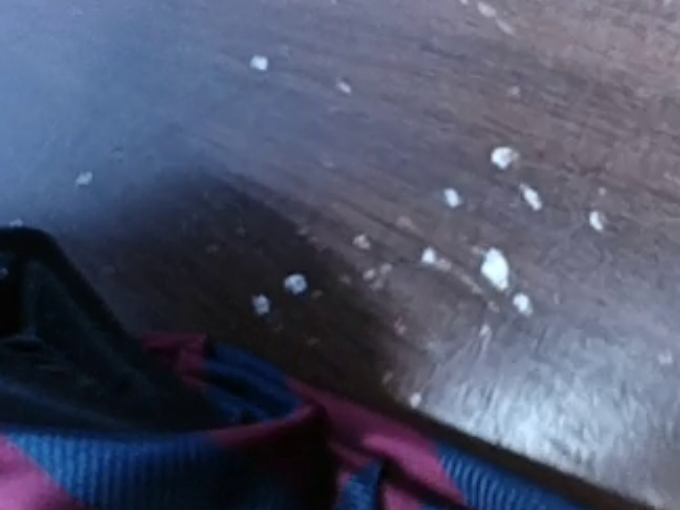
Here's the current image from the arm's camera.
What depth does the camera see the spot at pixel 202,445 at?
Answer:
About 9.8 cm.
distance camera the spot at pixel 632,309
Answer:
About 8.5 cm.
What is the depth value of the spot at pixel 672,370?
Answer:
About 8.1 cm.
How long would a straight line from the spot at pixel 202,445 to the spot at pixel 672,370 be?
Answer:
About 6.5 cm.
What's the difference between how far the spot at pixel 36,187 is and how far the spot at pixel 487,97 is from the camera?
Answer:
About 10.1 cm.
